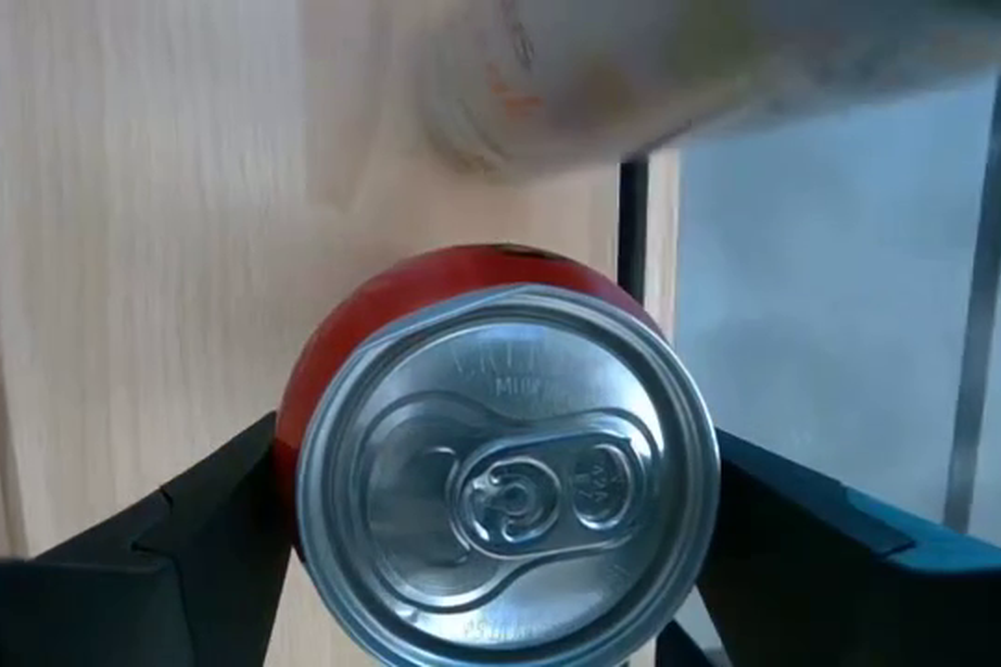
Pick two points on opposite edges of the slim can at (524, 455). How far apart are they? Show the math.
Real size ≈ 6.0 cm
Endpoints: (277, 458), (716, 453)
Size in the image = √((716 - 277)² + (458 - 453)²) = 439 px
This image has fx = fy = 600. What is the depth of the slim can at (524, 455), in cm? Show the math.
Depth = focal length × real size / size in the image = 600 × 6.0 / 439 = 8.2 cm
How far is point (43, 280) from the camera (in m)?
0.18
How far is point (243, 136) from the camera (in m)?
0.18
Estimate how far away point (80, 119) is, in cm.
17.3
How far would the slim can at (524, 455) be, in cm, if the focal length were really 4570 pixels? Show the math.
Depth = focal length × real size / size in the image = 4570 × 6.0 / 439 = 62.5 cm
